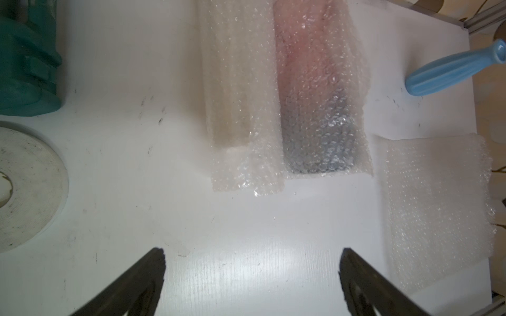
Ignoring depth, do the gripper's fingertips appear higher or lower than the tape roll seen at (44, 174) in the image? lower
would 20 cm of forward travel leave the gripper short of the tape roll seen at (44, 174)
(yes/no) no
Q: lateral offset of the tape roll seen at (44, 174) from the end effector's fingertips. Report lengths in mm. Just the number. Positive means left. 224
